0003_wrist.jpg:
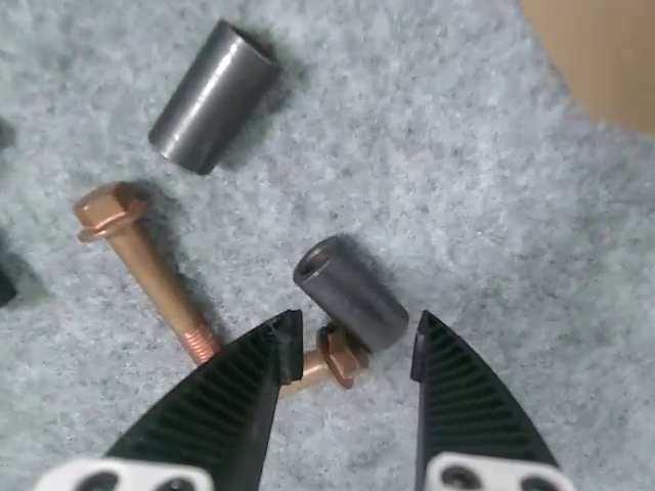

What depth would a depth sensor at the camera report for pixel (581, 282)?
Roughly 15.1 cm
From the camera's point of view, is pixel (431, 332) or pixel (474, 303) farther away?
Pixel (474, 303)
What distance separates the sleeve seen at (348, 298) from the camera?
Roughly 13.1 cm
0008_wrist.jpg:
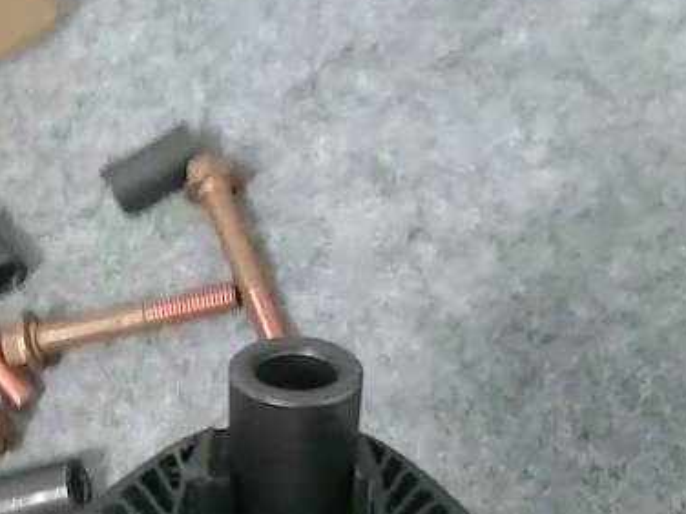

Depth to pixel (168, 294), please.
Roughly 27.3 cm
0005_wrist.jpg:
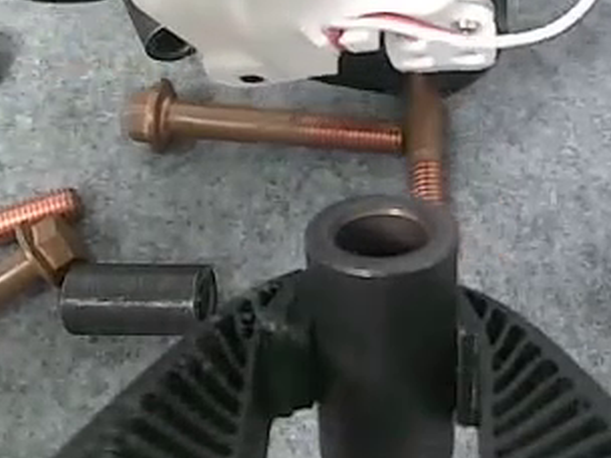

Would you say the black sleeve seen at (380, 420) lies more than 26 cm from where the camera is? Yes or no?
No
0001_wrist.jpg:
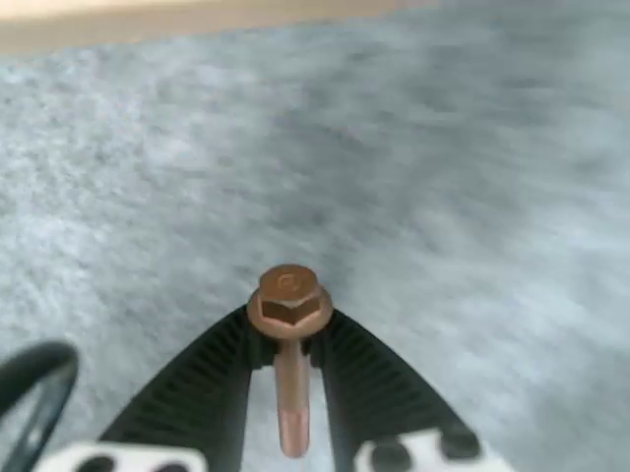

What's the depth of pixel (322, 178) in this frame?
Roughly 13.7 cm
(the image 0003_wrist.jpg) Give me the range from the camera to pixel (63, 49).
Roughly 11.7 cm
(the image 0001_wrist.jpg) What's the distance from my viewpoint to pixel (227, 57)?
Roughly 12.1 cm
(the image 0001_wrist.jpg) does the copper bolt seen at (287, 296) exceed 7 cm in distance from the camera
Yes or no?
Yes
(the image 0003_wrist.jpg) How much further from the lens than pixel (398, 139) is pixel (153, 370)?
Roughly 2.6 cm
